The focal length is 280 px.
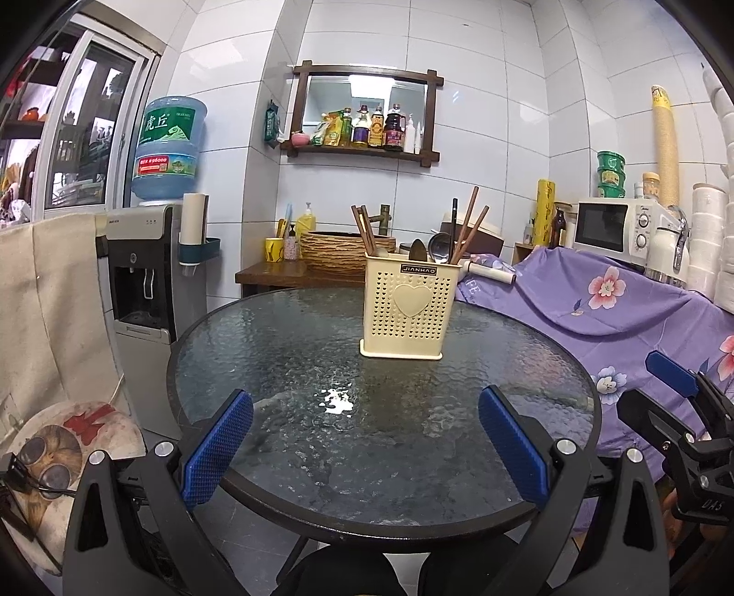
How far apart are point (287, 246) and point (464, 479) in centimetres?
119.6

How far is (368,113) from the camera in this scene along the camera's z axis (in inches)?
44.02

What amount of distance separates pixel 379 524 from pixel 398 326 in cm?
29.5

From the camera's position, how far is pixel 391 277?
396 mm

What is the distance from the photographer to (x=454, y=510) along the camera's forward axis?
0.582ft

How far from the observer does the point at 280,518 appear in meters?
0.163

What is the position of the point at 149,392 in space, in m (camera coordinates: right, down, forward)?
(-0.871, 0.339, 0.846)

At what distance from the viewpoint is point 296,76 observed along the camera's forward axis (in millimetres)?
1076

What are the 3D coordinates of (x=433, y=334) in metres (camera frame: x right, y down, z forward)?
(0.105, 0.041, 0.430)

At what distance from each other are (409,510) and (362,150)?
52.22 inches

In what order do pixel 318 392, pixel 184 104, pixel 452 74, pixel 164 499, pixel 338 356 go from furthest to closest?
pixel 452 74 > pixel 184 104 > pixel 338 356 > pixel 318 392 > pixel 164 499

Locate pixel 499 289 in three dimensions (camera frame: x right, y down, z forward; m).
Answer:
(0.471, -0.067, 0.922)

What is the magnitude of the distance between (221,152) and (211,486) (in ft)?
3.771

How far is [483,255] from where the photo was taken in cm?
109.0

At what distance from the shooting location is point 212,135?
83.4 centimetres

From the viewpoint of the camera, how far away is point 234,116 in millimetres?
815

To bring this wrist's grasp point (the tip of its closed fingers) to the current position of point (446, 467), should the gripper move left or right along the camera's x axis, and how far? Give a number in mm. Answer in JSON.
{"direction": "right", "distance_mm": 75}

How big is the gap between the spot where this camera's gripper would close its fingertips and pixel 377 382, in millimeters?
247

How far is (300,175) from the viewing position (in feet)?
4.162

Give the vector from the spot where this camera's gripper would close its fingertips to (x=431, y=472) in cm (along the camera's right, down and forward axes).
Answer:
(6.0, 11.5, 9.0)

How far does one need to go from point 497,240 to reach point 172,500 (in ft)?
4.318

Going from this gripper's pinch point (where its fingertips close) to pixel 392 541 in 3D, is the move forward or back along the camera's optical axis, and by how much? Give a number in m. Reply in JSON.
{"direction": "forward", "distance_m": 0.020}

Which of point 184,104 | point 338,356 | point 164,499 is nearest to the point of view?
point 164,499

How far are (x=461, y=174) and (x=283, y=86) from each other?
100.4 cm

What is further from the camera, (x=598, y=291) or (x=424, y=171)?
(x=424, y=171)

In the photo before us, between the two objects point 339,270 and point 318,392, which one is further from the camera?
point 339,270

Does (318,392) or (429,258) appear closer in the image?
(318,392)
